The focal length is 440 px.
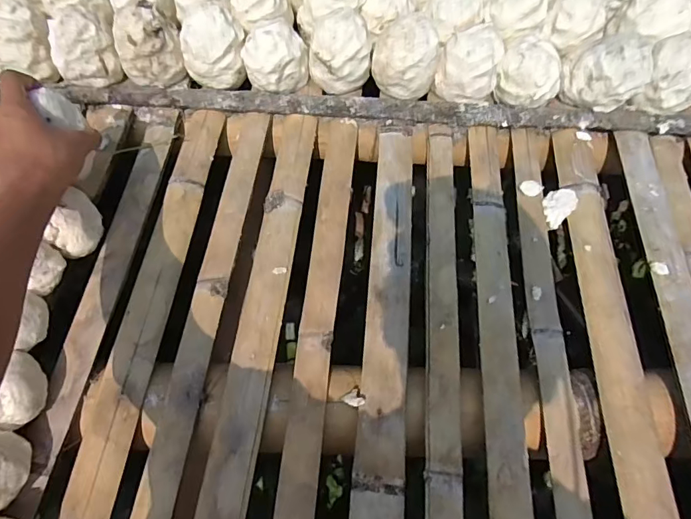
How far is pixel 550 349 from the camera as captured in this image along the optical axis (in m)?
0.46

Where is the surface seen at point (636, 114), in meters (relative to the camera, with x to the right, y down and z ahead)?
(0.381, -0.190, 0.607)

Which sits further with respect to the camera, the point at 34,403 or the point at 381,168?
the point at 381,168

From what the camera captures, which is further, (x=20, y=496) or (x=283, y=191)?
(x=283, y=191)

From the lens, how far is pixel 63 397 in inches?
15.94

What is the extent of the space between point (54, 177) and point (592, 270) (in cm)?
54.7

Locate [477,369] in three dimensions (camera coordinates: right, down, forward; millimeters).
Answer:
(130, 109, 445)

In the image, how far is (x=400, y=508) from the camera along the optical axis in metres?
0.38

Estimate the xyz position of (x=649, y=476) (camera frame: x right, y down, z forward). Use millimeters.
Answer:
(266, 191, 402)

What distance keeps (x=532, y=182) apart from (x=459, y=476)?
0.35 meters

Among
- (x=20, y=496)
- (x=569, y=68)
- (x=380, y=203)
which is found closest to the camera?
(x=20, y=496)

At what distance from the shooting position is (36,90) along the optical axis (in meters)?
0.42

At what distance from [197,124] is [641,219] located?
55.9cm

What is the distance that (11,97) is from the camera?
394 millimetres

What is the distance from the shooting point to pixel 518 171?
56.8cm

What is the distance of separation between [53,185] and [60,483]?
0.27 m

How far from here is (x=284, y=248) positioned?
1.622 feet

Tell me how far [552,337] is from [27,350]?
0.52 m

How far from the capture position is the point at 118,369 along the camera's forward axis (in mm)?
423

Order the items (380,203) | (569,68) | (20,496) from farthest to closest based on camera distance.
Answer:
(569,68), (380,203), (20,496)

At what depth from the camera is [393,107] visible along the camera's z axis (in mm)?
595

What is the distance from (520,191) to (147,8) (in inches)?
20.35

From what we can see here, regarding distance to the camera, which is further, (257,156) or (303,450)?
(257,156)
